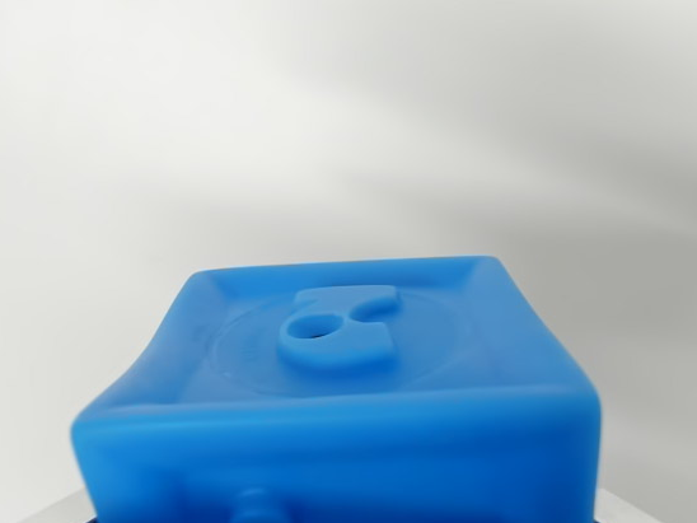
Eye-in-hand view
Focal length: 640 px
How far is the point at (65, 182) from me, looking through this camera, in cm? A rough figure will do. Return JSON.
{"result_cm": 23}
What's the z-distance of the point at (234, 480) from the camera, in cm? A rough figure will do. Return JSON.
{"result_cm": 7}
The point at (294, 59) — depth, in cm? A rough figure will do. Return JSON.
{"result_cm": 22}
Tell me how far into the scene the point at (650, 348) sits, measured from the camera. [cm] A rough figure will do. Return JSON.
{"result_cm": 25}
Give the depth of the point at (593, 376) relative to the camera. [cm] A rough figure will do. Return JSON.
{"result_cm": 25}
